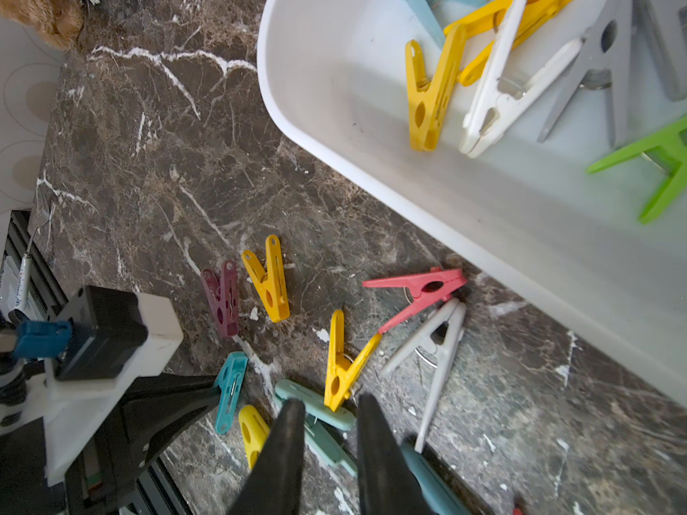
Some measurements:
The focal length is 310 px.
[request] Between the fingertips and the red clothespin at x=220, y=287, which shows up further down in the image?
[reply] The fingertips
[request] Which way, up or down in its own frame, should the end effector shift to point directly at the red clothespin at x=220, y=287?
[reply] Down
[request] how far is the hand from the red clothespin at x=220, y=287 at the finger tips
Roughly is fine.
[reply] ~17 cm
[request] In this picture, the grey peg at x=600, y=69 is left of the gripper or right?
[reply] Right
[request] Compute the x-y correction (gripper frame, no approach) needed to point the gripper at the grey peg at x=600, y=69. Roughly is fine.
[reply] 11 cm right and 9 cm up
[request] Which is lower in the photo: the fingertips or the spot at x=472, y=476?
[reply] The spot at x=472, y=476
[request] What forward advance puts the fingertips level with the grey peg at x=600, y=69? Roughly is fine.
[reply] ~8 cm
